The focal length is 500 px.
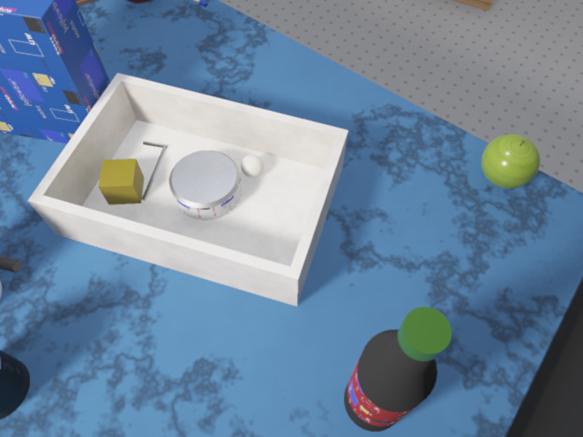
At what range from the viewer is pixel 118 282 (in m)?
0.569

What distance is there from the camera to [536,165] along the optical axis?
23.31 inches

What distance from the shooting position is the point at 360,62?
1742 mm

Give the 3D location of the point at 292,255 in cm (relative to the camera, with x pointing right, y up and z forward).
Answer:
(0.1, -4.3, 58.3)

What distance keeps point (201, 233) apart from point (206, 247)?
0.093 meters

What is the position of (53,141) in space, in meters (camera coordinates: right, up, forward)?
(-0.317, 0.103, 0.671)

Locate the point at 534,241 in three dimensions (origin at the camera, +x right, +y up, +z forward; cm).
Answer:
(29.6, -2.9, 59.6)

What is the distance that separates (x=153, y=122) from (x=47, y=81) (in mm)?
146

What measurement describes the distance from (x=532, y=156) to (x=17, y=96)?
61.9 cm

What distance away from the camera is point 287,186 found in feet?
2.075

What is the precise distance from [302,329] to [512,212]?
0.305 metres

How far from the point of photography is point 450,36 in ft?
5.946

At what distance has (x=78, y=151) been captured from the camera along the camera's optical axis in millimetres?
579

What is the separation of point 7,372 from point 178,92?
0.354 meters

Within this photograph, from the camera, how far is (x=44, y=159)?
2.151 ft

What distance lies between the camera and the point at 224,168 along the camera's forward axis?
0.603 m

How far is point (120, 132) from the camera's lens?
655 millimetres

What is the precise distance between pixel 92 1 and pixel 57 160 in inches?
15.30
